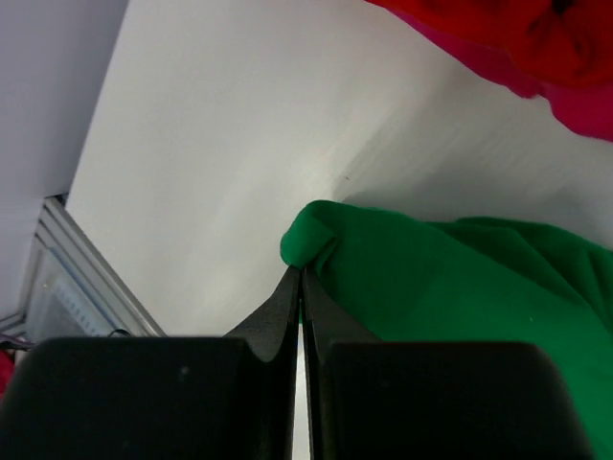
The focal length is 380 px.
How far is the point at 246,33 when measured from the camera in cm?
26.2

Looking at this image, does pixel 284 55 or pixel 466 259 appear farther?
pixel 284 55

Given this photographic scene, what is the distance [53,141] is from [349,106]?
0.342m

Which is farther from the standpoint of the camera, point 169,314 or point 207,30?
point 169,314

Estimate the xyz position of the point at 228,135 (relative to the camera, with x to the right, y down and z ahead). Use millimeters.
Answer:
(-62, -76, 296)

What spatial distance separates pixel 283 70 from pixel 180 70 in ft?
0.321

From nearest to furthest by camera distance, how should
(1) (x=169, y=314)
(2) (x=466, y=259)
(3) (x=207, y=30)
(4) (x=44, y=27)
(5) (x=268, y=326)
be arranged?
(5) (x=268, y=326) → (2) (x=466, y=259) → (3) (x=207, y=30) → (4) (x=44, y=27) → (1) (x=169, y=314)

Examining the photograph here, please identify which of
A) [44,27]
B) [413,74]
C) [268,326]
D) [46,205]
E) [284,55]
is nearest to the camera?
[268,326]

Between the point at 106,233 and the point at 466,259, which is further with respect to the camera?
the point at 106,233

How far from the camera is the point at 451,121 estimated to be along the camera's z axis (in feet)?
0.703

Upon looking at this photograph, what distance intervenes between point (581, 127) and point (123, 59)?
0.344 meters

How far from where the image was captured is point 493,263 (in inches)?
7.21

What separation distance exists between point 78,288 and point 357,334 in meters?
0.502

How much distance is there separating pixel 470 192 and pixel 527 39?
0.101 m

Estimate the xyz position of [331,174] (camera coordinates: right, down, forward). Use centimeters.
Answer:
(1.7, -4.0, 26.2)

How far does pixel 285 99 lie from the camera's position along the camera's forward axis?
0.262 meters

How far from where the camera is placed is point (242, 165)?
297mm

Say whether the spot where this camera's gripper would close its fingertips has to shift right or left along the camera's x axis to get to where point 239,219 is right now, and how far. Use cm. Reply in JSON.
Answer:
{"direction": "left", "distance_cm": 5.3}

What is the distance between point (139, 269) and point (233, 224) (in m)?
0.156

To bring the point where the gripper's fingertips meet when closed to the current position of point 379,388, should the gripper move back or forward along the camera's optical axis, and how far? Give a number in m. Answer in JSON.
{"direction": "back", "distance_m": 0.117}

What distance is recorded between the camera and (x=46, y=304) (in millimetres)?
542

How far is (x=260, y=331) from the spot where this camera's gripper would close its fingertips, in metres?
0.063

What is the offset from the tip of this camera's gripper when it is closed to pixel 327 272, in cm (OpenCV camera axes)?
(1.1, -0.2, 0.6)

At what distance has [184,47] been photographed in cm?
29.1

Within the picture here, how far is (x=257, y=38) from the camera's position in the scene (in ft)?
0.849

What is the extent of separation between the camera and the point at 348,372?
1.49 inches

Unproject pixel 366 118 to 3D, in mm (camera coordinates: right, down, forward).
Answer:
(37, -72, 238)
